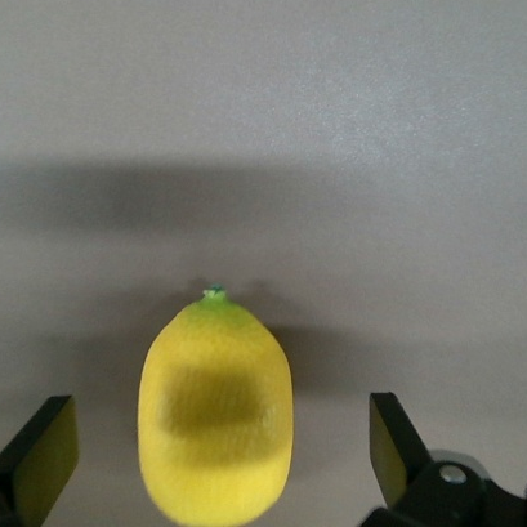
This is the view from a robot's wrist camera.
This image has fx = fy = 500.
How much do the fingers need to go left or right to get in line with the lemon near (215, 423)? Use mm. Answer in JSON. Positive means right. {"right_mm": -3}
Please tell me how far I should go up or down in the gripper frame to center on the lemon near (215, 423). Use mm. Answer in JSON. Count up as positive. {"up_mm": -12}
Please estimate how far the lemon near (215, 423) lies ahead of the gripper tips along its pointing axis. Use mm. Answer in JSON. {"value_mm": 8}
